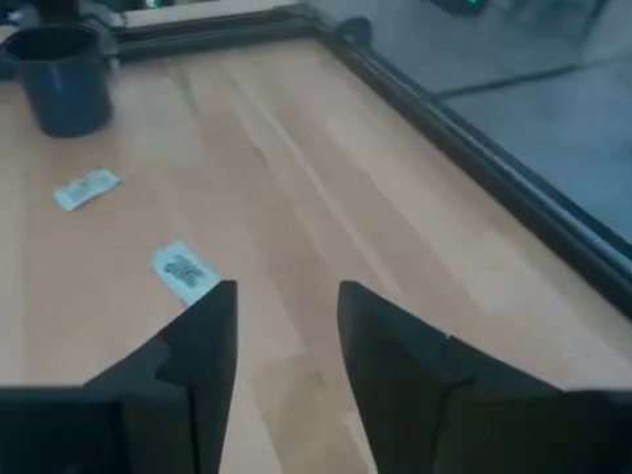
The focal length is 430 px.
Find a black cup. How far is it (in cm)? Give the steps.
Location: (71, 84)
Edge pixels: (45, 27), (72, 136)
Span in pixels = √((72 - 45)² + (136 - 27)²) = 112 px
Real span ≈ 12.3 cm
Distance from the camera = focal length × real span / span in pixels = 430 × 12.3 / 112 = 47.2 cm
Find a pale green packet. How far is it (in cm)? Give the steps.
Location: (186, 274)
Edge pixels: (170, 286), (197, 257)
Span in pixels = √((197 - 170)² + (286 - 257)²) = 40 px
Real span ≈ 3.3 cm
Distance from the camera = focal length × real span / span in pixels = 430 × 3.3 / 40 = 35.5 cm
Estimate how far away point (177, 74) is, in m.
0.580
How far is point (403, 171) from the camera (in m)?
0.450
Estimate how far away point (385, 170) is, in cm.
45.1
